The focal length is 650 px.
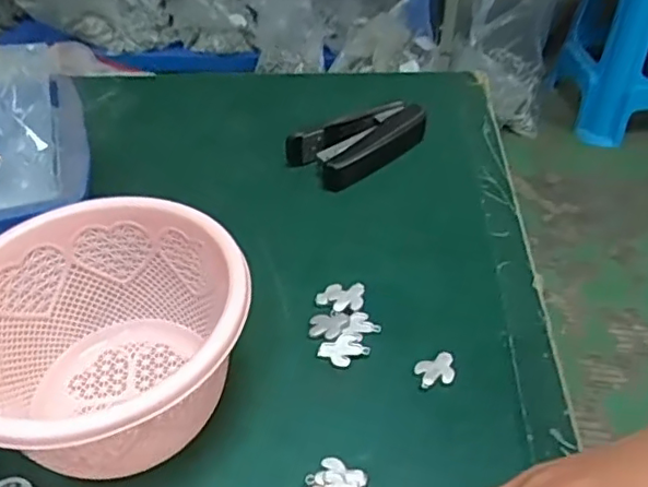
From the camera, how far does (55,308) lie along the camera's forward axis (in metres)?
0.38

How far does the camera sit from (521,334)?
0.40 meters

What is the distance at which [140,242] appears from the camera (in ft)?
1.24

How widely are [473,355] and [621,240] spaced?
4.489 ft

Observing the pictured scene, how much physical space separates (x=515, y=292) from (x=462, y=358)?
7.2 cm

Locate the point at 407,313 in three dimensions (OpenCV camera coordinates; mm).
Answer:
(52, 44, 412)

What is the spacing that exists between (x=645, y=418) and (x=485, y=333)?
3.182 ft

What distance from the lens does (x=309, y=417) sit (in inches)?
14.24

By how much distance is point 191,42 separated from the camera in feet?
6.96

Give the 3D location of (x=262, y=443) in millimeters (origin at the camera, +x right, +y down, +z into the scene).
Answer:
(-33, 107, 353)

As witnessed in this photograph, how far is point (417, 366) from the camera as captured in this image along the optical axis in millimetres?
382

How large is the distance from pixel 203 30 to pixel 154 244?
1885 millimetres

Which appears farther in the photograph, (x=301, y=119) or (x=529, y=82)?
(x=529, y=82)

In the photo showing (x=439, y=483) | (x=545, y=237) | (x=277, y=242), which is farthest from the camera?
(x=545, y=237)

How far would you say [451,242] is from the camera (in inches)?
18.36

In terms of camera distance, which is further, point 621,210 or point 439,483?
point 621,210

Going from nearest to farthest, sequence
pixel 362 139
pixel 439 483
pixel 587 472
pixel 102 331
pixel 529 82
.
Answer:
pixel 587 472 < pixel 439 483 < pixel 102 331 < pixel 362 139 < pixel 529 82

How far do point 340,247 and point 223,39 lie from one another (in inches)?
71.46

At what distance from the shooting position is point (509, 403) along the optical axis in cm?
36.4

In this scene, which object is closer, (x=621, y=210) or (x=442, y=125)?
(x=442, y=125)

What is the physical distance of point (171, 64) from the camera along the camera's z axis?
1971 millimetres

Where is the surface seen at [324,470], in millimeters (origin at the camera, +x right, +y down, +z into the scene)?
(0, 114, 336)

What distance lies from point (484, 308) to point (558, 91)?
234.6 cm
